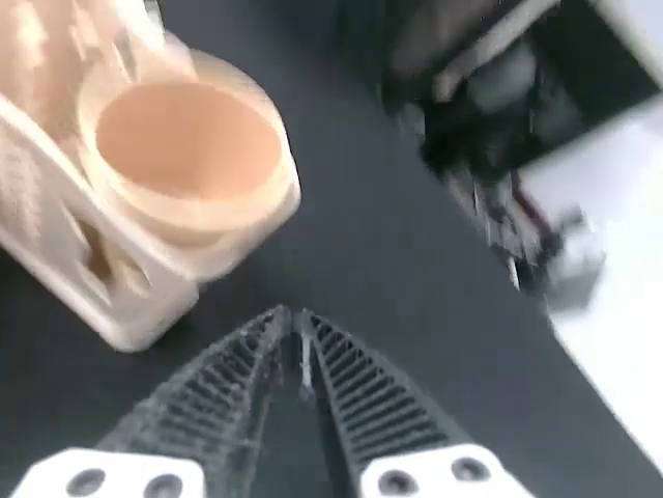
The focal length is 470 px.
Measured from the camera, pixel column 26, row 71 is 23.9 centimetres away.
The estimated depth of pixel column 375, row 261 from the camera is 41.7 centimetres.
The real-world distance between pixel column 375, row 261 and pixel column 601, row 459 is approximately 30.8 centimetres.
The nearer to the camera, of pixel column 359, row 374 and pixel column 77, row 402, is pixel column 359, row 374.
